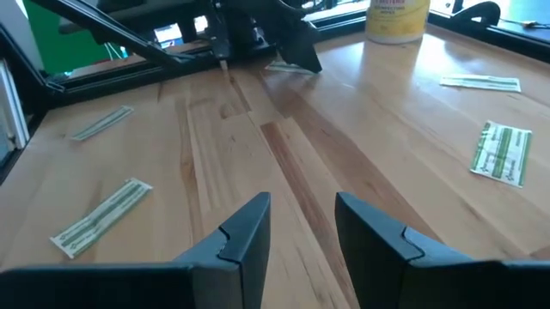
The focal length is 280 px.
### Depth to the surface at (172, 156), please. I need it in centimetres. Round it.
Approximately 33 cm

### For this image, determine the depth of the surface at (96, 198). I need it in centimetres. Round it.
Approximately 29 cm

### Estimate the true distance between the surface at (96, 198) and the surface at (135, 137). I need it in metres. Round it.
Approximately 0.11 m

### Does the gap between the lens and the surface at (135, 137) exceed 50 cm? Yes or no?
No

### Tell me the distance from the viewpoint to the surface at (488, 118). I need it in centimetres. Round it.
Approximately 31 cm

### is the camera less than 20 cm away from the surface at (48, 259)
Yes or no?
No

